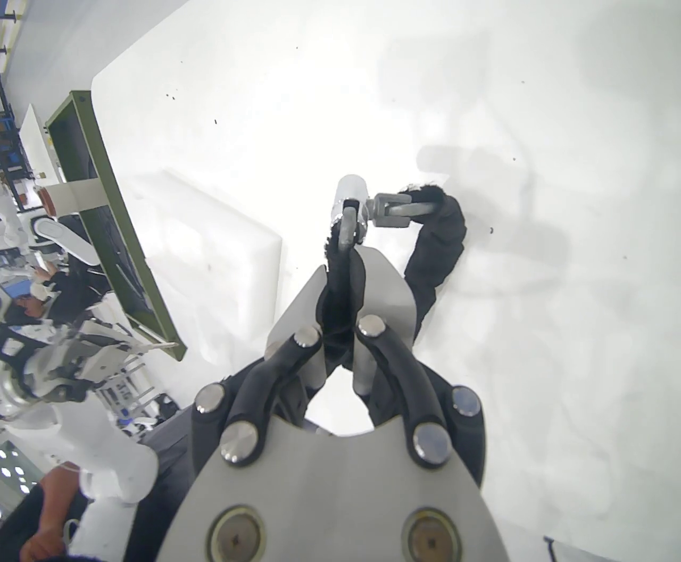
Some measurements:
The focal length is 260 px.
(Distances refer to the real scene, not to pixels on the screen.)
Please determine how far apart the spot at (507,11) and the spot at (147,381) are.
5.545m.
What's the camera depth reading for the spot at (507,11)?
0.129m.
Along the viewing direction, how far away is the spot at (195,166)?
0.331m.
How much distance separates the camera from the spot at (496,454)?
0.261m.
the depth at the spot at (97,81)?
0.387m.
